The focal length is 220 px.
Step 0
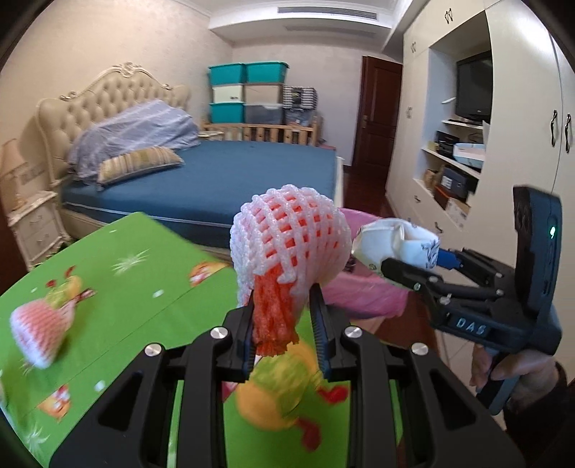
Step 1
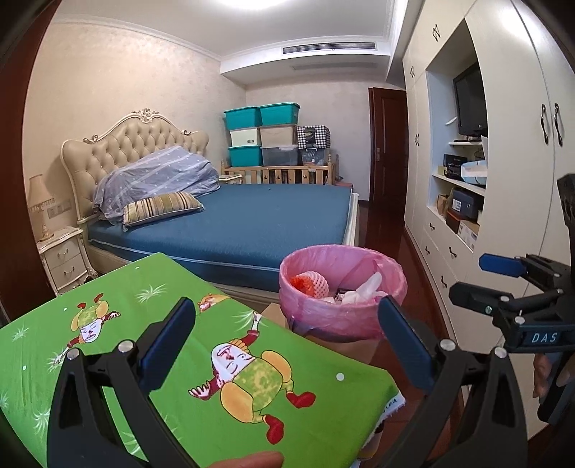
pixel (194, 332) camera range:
26.7 centimetres
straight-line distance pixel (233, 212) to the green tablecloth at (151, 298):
103.4 centimetres
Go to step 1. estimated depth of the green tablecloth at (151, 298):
33.1 centimetres
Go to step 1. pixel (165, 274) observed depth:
41.3 centimetres
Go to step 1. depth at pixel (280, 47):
251.6 centimetres
